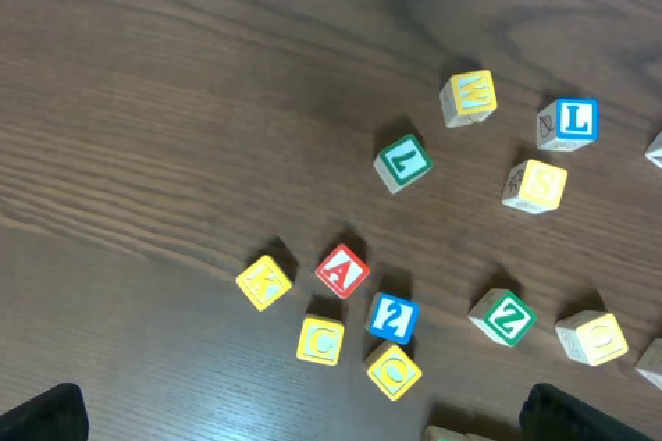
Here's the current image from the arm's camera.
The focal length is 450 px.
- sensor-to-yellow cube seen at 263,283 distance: 0.33 metres.
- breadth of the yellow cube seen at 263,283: 0.03 metres.
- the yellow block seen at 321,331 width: 0.03 metres.
